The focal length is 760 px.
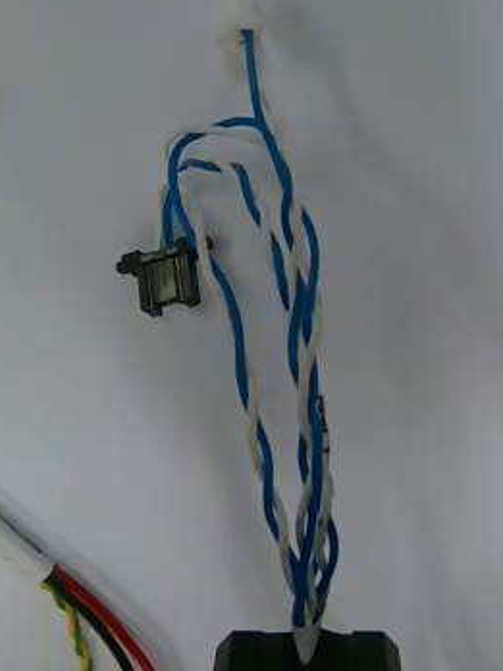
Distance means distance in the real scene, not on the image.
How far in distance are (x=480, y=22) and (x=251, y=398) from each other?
0.224 feet

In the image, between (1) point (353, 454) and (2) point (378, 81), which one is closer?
(2) point (378, 81)

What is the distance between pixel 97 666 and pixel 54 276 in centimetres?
8.2

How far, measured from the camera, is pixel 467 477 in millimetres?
128

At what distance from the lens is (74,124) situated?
115 millimetres

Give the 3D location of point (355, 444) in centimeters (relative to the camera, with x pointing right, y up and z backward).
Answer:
(1.8, -1.8, -12.9)

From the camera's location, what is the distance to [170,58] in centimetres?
10.9

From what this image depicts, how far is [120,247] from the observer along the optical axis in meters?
0.122

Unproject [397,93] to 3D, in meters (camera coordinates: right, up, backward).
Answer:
(0.021, 0.035, -0.106)

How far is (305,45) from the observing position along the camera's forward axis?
0.105 m

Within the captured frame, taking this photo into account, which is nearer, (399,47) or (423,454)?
(399,47)

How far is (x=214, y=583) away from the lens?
0.477 feet

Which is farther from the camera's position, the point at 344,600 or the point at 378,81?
the point at 344,600

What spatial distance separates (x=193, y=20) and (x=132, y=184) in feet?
0.086

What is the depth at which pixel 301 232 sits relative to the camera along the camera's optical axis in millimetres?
116

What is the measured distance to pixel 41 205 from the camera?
12.1 cm

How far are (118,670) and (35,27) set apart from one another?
0.121 m

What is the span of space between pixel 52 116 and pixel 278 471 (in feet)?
0.226

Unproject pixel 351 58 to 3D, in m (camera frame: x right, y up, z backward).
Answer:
(0.014, 0.039, -0.105)

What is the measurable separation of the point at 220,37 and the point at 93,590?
0.342 ft

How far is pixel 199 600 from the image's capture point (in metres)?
0.148
